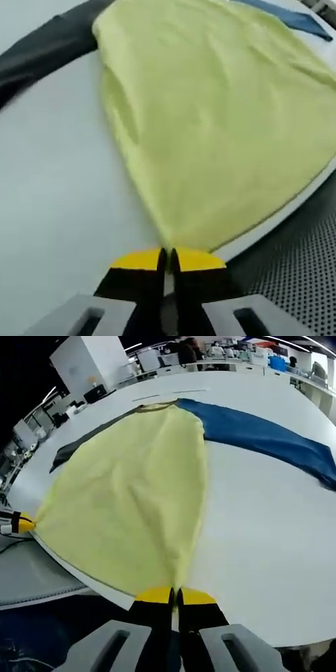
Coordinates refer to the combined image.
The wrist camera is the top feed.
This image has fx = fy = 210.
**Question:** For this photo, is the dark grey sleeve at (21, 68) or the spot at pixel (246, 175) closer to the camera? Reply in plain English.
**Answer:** In the comparison between the dark grey sleeve at (21, 68) and the spot at pixel (246, 175), the closer to the camera is the spot at pixel (246, 175).

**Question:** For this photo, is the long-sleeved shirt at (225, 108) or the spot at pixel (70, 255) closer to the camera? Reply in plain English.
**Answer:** In the comparison between the long-sleeved shirt at (225, 108) and the spot at pixel (70, 255), the closer to the camera is the spot at pixel (70, 255).

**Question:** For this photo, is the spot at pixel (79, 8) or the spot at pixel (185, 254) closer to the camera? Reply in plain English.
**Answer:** In the comparison between the spot at pixel (79, 8) and the spot at pixel (185, 254), the closer to the camera is the spot at pixel (185, 254).

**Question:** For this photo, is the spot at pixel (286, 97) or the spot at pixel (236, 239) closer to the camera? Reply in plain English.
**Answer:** In the comparison between the spot at pixel (286, 97) and the spot at pixel (236, 239), the closer to the camera is the spot at pixel (236, 239).

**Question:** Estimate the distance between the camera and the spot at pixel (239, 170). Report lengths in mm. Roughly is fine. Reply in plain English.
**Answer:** The spot at pixel (239, 170) appears at a camera distance of 154mm.

